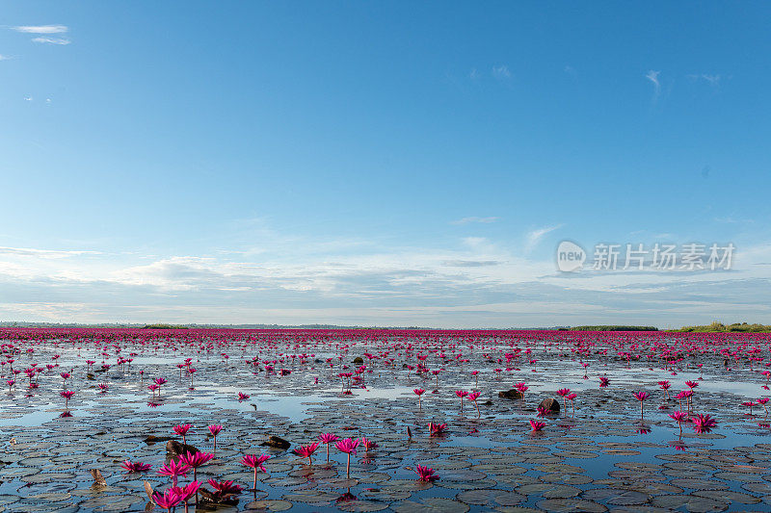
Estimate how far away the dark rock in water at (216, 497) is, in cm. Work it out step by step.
Opposite edges: (199, 498), (239, 498)
True size: about 38.5 cm
Apparent size = 239 - 199 = 40 px
Focal length: about 530 px
Distance = focal length * true size / apparent size = 530 * 38.5 / 40 = 510.1 cm
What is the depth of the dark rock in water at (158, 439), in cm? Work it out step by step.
Opposite edges: (144, 439), (171, 439)
True size: about 39.4 cm
Apparent size = 171 - 144 = 27 px
Distance = focal length * true size / apparent size = 530 * 39.4 / 27 = 773.4 cm
